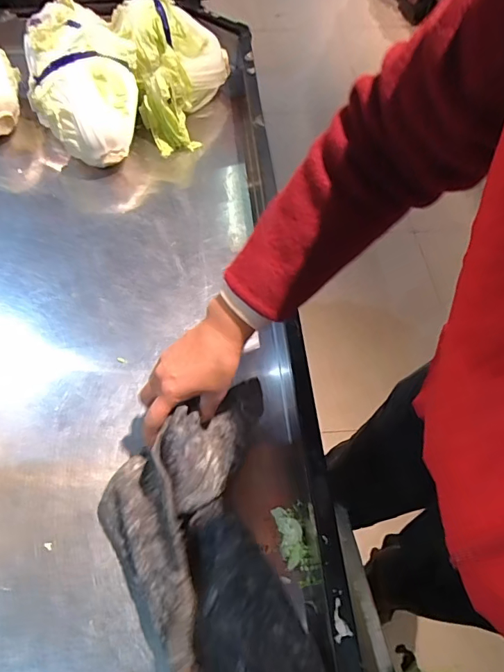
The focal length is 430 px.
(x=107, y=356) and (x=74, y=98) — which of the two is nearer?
(x=107, y=356)

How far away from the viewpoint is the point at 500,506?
0.211 m

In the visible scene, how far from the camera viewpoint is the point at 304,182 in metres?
0.358

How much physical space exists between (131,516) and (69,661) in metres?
0.144

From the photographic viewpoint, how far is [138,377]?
1.813ft

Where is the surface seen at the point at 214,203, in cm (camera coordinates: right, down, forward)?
(-6.6, -22.0, 75.1)

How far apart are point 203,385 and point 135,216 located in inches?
16.53

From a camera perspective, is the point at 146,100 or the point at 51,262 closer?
the point at 51,262

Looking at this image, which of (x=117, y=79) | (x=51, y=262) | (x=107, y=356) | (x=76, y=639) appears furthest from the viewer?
(x=117, y=79)

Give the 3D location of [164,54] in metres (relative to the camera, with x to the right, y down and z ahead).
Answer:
(-0.151, -0.471, 0.762)

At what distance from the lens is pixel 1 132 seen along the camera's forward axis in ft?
2.587

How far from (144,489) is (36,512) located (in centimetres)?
13.3

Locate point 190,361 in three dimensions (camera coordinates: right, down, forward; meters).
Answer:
(-0.059, 0.025, 0.403)

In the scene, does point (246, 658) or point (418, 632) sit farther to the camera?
point (418, 632)

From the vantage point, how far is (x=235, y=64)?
3.214 feet

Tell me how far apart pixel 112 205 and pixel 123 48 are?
24.1 cm

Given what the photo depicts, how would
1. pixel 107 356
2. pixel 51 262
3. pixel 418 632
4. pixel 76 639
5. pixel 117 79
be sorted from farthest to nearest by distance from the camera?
pixel 418 632
pixel 117 79
pixel 51 262
pixel 107 356
pixel 76 639

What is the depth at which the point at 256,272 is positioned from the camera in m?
0.378

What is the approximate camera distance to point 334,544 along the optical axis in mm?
389

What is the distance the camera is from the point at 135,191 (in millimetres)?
823

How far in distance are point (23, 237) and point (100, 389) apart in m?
0.320

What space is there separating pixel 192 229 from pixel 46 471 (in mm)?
427

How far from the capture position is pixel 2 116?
763mm
